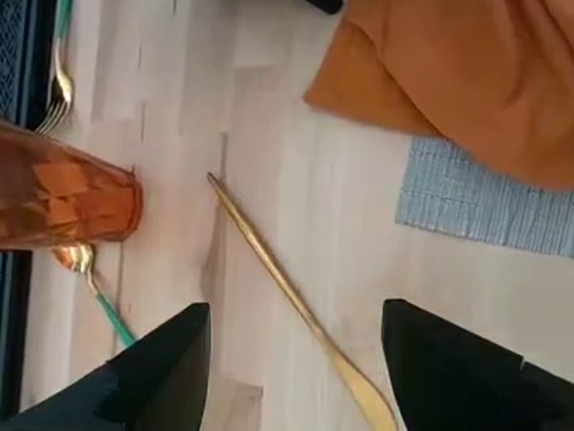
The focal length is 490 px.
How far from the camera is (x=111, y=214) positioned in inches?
13.53

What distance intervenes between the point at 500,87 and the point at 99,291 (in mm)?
318

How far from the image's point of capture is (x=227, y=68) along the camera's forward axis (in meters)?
0.357

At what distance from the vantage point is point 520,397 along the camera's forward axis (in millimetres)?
64

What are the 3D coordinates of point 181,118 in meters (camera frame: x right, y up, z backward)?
(-0.081, 0.073, -0.368)

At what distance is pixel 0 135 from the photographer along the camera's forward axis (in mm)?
258

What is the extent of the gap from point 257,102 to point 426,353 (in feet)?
0.937

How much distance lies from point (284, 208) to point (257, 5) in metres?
0.149

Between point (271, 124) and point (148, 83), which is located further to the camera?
point (148, 83)

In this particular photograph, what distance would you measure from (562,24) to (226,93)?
209 mm

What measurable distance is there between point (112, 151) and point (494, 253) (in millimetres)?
290

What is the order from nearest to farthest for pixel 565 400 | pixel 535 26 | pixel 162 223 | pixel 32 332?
pixel 565 400 < pixel 535 26 < pixel 162 223 < pixel 32 332

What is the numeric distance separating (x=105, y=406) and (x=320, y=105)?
0.287 meters

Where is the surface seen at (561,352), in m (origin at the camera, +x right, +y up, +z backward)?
(0.149, -0.075, -0.269)

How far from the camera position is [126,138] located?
386 mm

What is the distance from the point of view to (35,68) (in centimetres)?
41.3

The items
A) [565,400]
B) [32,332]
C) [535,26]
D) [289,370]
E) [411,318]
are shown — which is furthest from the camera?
[32,332]

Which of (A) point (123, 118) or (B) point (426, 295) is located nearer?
(B) point (426, 295)

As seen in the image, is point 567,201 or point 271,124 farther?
point 271,124

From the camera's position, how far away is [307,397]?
31.4cm

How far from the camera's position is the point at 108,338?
0.374m

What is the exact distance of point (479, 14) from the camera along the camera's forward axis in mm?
283

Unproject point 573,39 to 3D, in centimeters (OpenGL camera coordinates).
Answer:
(14.3, 8.8, -25.6)
